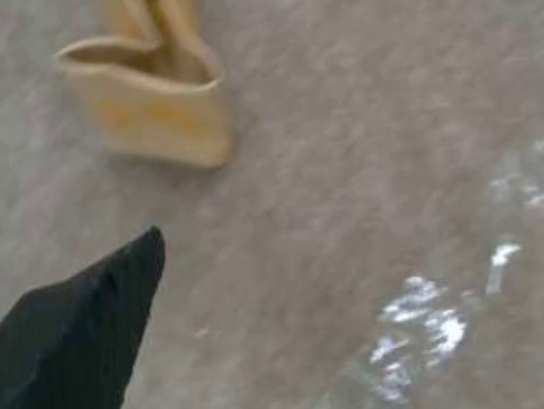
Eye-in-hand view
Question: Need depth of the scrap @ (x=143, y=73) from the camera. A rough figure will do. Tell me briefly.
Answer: The distance from the camera to the scrap @ (x=143, y=73) is 0.34 metres.

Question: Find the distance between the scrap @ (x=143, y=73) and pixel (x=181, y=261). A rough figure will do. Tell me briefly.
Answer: The scrap @ (x=143, y=73) and pixel (x=181, y=261) sit about 0.09 metres from each other.

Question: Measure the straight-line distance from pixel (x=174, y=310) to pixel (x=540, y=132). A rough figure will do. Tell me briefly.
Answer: The distance from pixel (x=174, y=310) to pixel (x=540, y=132) is 0.24 metres.

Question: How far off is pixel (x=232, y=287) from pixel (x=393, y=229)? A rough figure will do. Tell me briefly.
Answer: Pixel (x=393, y=229) and pixel (x=232, y=287) are 0.10 metres apart.

